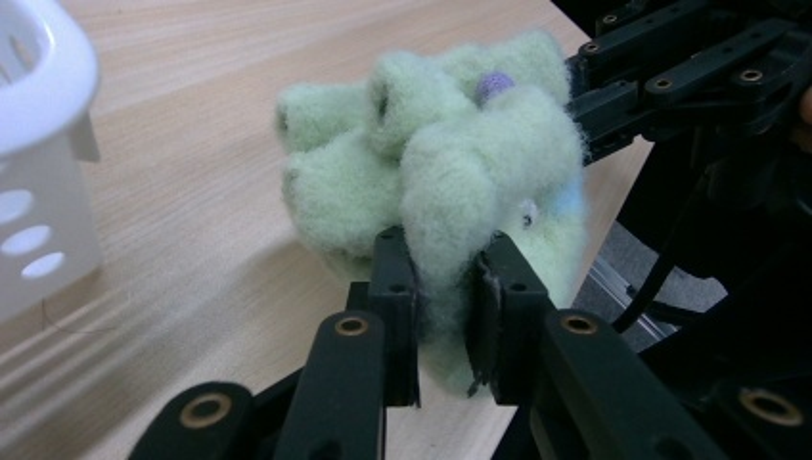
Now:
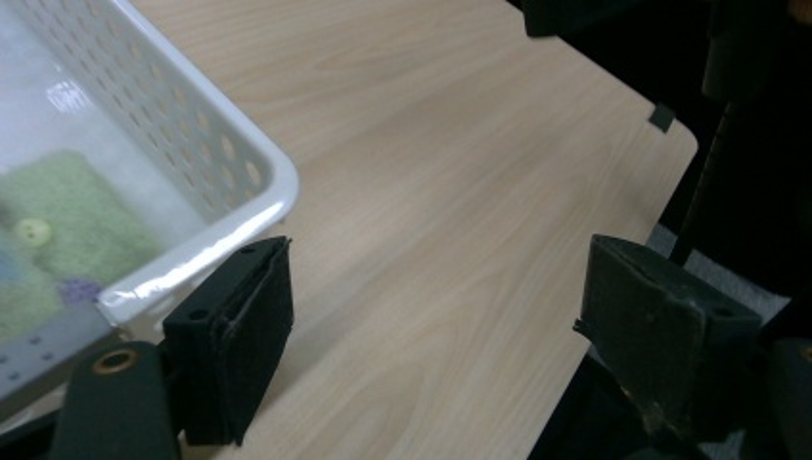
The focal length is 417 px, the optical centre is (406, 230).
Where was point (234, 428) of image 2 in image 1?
on the gripper
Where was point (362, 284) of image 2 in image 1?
[267, 254]
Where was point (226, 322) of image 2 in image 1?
on the gripper
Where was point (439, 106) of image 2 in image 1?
[390, 31]
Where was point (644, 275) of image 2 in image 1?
on the gripper
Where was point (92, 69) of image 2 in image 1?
out of view
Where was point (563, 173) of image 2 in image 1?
hidden
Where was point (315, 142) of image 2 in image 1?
[215, 55]
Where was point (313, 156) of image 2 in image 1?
[210, 73]
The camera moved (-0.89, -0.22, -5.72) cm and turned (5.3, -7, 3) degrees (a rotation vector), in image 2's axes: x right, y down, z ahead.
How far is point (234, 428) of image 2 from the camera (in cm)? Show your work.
Match in image 1: it moves with the camera, so can't triangulate
Depth ≈ 6.5 cm
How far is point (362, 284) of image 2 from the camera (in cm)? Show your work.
Match in image 1: (267, 254)
Lens distortion: small
With the camera's turn undone = (267, 254) rotated by (-5.3, 7, -3) degrees = (323, 297)
Disparity in x = 323 - 362 = -39 px
Pixels from centre = 323 - 406 = -83 px
Depth = (focal length × move right - pixels from centre × move ahead) / disparity = (417 × (-0.89) - (-83) × (-5.72)) / (-39) = (-371.13 - 474.76) / (-39) = -845.89 / (-39) = 21.7 cm
